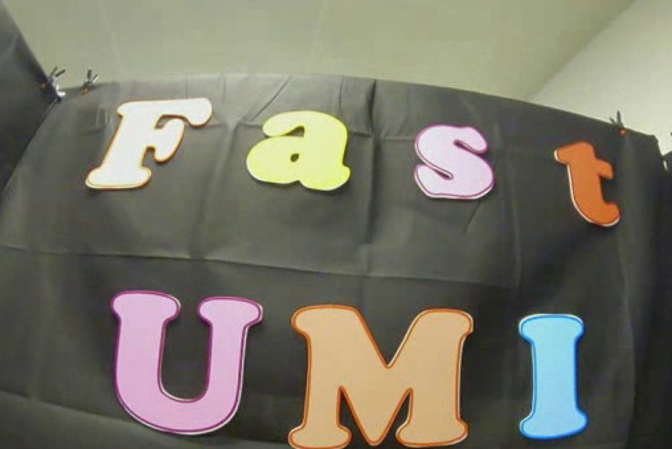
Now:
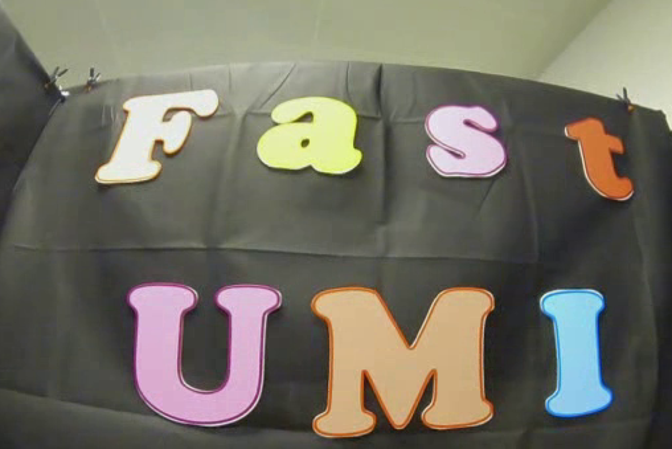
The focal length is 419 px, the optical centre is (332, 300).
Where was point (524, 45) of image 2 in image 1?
[520, 65]
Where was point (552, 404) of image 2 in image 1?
[526, 426]
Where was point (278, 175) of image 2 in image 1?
[266, 188]
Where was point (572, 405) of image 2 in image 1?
[546, 428]
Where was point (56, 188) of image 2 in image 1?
[46, 190]
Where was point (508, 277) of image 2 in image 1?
[488, 300]
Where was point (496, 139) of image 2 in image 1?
[485, 161]
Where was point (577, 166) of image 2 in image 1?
[564, 190]
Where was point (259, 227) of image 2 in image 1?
[245, 239]
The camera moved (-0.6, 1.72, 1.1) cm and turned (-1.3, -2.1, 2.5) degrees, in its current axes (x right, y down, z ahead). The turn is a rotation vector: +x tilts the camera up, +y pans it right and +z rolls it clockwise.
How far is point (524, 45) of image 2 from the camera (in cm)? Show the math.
Same point in image 1: (520, 65)
Lens distortion: too large to triangulate
Depth by eye ≈ 169.7 cm
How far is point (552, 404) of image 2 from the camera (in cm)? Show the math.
Same point in image 1: (526, 426)
Lens distortion: too large to triangulate
Depth by eye ≈ 68.6 cm
